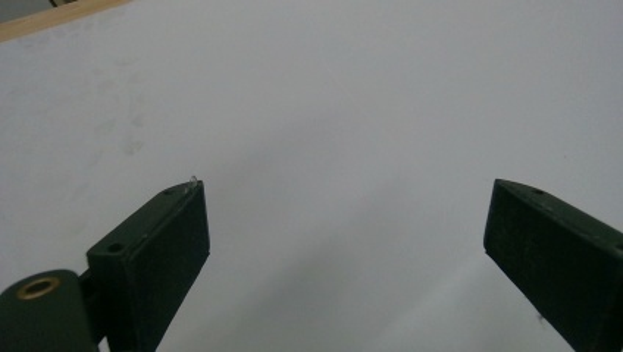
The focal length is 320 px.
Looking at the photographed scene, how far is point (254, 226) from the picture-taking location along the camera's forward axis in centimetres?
16.0

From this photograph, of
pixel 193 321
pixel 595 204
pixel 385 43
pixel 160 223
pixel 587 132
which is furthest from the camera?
pixel 385 43

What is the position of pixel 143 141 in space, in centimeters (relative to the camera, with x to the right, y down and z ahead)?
(-10.4, -2.2, 19.6)

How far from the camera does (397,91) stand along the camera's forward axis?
0.210 metres

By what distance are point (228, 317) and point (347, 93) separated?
151 mm

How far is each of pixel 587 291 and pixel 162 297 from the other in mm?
90

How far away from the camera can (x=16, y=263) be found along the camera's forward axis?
6.07 inches

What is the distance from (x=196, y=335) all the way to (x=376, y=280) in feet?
0.263

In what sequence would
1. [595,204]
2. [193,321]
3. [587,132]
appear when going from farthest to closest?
[587,132] > [595,204] > [193,321]

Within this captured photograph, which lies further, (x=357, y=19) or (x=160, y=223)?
(x=357, y=19)

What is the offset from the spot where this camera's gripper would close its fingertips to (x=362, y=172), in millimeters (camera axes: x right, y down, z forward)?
(18, -10, 62)

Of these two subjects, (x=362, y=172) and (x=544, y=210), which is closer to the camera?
(x=544, y=210)

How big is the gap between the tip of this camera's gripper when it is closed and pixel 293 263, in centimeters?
5.1

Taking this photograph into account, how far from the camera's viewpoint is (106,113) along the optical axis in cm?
21.1

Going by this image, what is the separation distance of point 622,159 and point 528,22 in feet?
0.443

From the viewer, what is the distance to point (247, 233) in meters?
0.158

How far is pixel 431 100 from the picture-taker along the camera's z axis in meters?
0.205

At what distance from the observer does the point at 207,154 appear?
18.8cm

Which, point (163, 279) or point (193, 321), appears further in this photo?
point (193, 321)

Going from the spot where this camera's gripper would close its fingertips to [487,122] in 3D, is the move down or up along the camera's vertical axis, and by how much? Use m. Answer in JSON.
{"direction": "up", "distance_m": 0.040}

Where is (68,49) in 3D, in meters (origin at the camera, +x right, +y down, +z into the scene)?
(-0.196, -0.103, 0.255)

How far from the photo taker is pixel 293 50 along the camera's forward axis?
241 millimetres

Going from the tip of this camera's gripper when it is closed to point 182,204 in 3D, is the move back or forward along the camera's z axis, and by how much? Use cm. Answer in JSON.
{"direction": "back", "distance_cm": 3.3}

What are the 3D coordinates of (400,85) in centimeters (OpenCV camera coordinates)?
(6.0, -6.1, 21.4)

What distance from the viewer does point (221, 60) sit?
0.781 ft

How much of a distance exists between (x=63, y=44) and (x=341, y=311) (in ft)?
0.978

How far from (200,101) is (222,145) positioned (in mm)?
44
